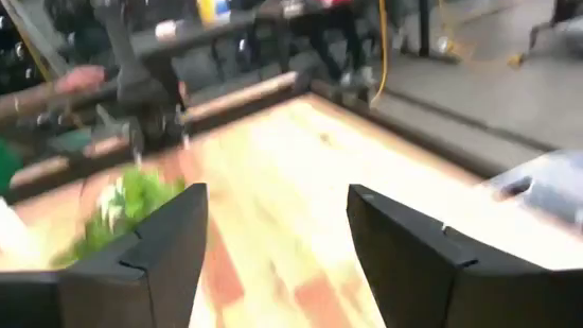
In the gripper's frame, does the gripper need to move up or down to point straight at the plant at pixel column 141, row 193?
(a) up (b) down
(b)
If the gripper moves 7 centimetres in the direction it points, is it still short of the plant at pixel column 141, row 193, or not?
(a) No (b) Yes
(b)
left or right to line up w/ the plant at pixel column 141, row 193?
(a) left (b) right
(a)
